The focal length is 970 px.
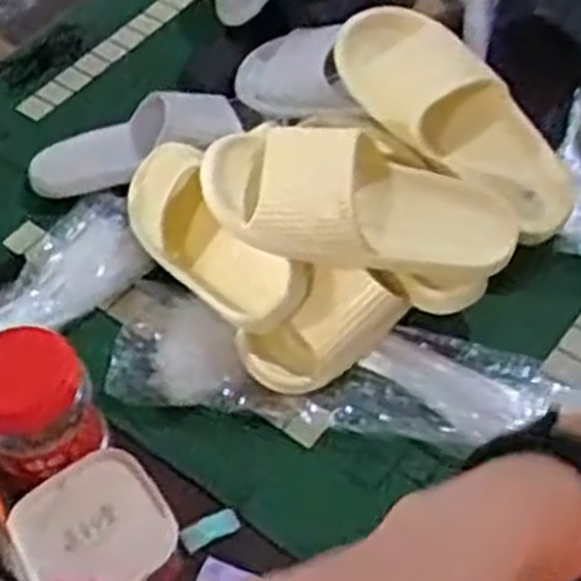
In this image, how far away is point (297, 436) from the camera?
0.816 m

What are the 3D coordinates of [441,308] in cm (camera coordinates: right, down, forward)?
(13.1, 1.6, 84.8)

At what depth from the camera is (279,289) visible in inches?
32.14

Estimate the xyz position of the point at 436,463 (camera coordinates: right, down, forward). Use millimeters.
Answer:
(119, 141, 789)

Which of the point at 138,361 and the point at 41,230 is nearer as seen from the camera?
the point at 138,361

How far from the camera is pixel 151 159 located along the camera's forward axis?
0.930 meters

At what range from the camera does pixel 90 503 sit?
723 millimetres

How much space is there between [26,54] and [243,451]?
607mm

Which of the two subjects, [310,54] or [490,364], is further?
[310,54]

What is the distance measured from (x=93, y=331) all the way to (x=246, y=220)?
21.1 cm

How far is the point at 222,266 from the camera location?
837 millimetres

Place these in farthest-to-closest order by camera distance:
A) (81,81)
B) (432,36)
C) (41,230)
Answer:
(81,81) → (41,230) → (432,36)

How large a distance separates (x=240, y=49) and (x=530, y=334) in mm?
500

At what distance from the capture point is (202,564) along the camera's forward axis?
75.5cm

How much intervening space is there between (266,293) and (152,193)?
0.166 m

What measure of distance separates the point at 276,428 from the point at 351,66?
0.349 metres

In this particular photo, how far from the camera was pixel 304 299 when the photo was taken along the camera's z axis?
2.725ft

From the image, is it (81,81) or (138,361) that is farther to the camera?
(81,81)

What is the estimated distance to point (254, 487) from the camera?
0.785 m

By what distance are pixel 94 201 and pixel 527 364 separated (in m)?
0.461

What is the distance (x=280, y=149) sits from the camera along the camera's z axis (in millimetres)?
815

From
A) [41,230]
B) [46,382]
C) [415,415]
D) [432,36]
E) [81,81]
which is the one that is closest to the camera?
[46,382]

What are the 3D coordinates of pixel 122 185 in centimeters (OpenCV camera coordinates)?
(-17.3, -10.8, 99.2)
